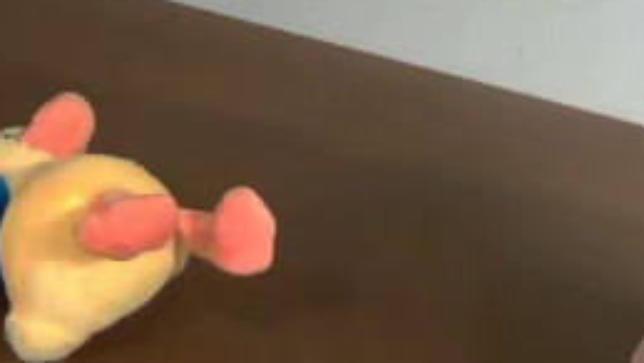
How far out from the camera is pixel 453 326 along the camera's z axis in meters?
0.38

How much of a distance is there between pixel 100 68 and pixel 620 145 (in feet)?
1.21

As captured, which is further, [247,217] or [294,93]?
[294,93]

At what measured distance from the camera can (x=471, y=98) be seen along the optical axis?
0.59 m

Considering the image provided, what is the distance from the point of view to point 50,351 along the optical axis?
29.3 cm

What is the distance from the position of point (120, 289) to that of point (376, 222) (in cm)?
17.2

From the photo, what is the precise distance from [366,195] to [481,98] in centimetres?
18.6

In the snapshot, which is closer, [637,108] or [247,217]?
[247,217]

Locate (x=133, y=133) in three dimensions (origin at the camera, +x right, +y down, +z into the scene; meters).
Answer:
(-0.103, -0.027, 0.447)

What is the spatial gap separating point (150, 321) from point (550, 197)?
27.2 cm

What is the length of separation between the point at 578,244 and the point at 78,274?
0.958 ft

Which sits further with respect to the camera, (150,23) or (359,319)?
(150,23)

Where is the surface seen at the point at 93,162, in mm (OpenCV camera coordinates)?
(-84, -7, 300)

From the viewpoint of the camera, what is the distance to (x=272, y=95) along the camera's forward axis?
1.707 ft

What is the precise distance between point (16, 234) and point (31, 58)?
0.23 metres

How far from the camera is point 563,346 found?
0.38 metres

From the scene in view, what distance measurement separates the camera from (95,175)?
29.4 centimetres

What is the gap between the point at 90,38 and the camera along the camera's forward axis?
525mm

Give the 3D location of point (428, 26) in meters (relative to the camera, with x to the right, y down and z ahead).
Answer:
(0.080, -0.117, 0.602)

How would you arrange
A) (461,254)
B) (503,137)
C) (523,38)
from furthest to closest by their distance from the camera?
(523,38), (503,137), (461,254)

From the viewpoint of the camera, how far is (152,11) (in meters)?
0.58

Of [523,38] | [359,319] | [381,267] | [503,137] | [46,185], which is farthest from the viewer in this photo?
[523,38]

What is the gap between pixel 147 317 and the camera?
1.103 feet
